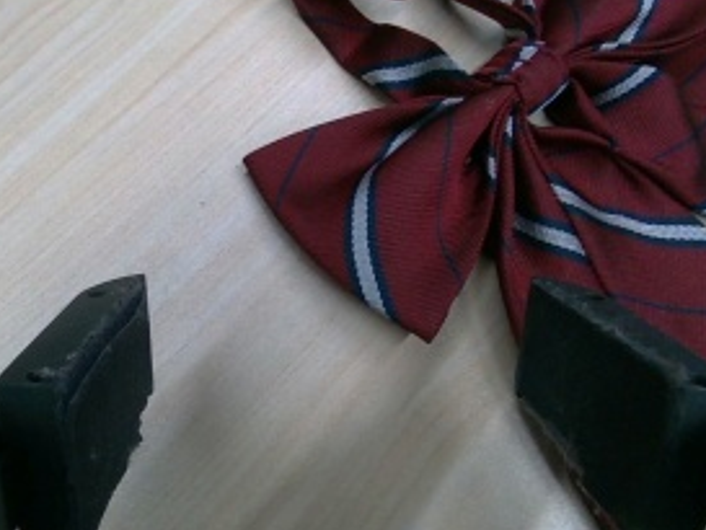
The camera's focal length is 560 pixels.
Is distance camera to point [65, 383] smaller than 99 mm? yes
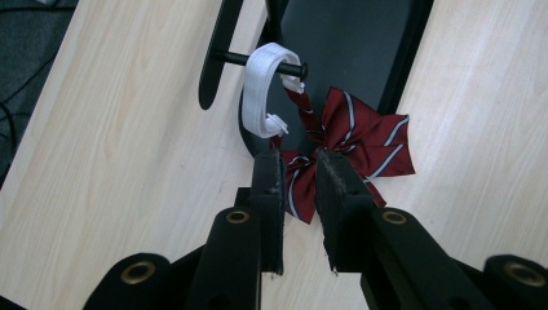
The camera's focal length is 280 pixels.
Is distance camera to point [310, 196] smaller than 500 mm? yes
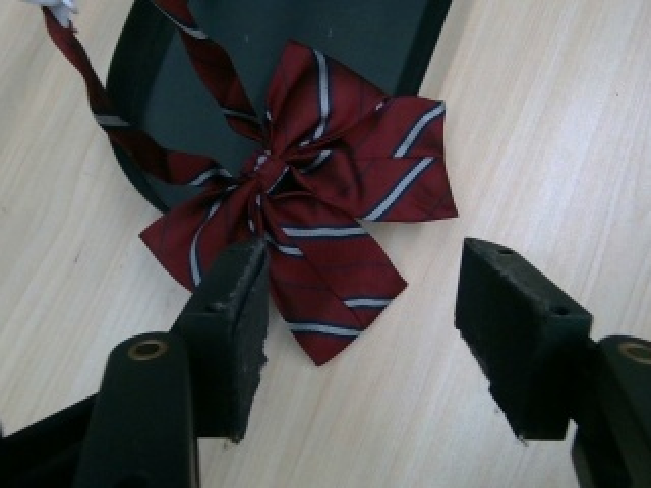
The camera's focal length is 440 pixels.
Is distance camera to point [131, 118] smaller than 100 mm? no
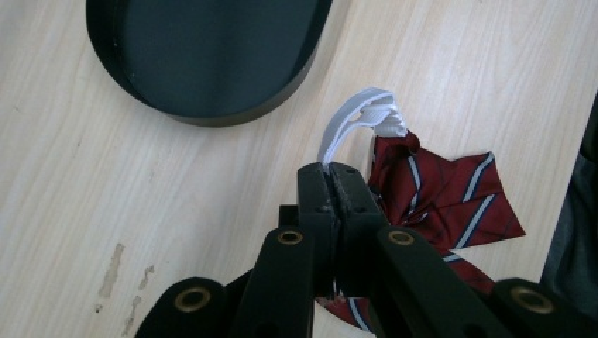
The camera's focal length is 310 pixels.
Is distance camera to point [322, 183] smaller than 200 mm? yes
